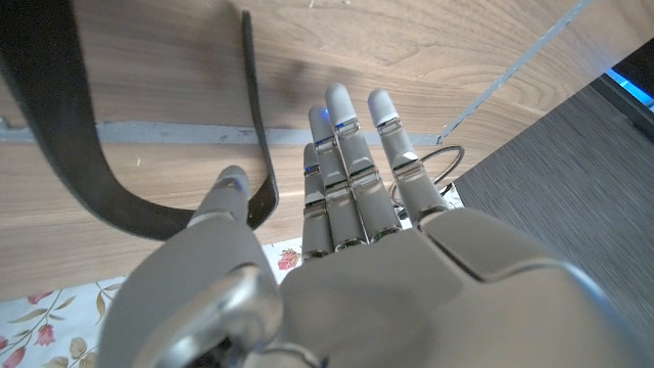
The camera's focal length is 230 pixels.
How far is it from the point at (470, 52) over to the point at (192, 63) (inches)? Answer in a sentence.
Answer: I get 8.7 inches.
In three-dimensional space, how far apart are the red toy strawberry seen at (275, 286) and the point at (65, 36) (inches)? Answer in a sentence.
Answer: I can't tell, because I don't see any red toy strawberry.
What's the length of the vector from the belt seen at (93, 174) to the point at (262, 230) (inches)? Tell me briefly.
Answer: Best guess: 9.2 inches.
